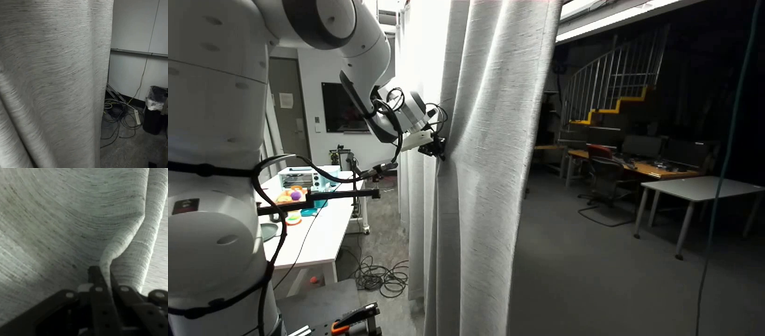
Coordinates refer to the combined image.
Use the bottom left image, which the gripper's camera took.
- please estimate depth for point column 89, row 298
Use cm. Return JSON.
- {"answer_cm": 12.1}
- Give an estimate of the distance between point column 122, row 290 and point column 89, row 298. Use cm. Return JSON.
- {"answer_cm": 2.2}
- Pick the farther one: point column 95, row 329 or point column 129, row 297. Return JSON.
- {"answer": "point column 129, row 297"}
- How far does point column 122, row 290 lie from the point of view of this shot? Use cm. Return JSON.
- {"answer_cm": 13.0}
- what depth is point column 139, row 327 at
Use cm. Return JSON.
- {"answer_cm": 9.8}
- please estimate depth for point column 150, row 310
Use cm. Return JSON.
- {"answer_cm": 10.3}
